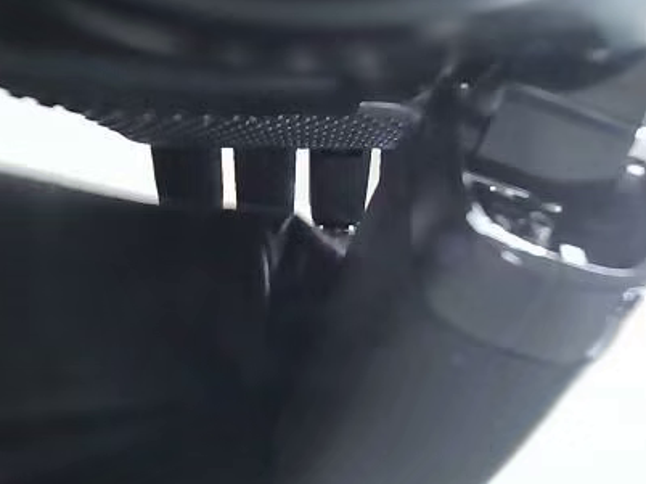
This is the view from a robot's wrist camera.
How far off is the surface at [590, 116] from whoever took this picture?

Relative to the camera, the surface at [590, 116] sits at a depth of 6.2 cm.

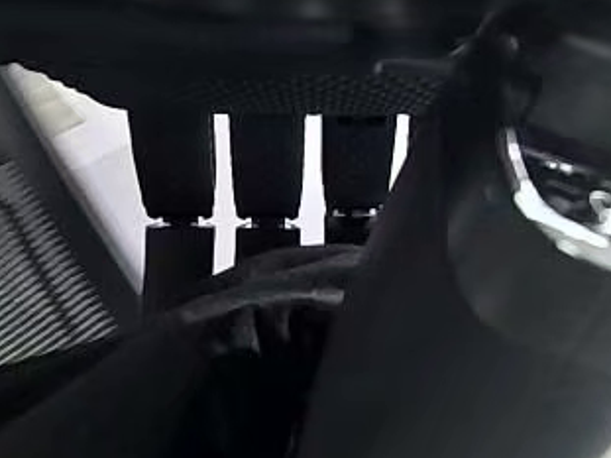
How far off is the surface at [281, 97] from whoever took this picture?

Relative to the camera, the surface at [281, 97] sits at a depth of 8.8 cm.

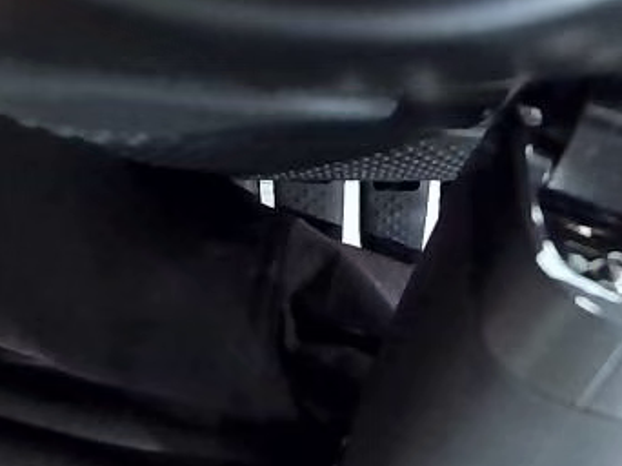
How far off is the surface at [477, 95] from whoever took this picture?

Relative to the camera, the surface at [477, 95] sits at a depth of 5.6 cm.

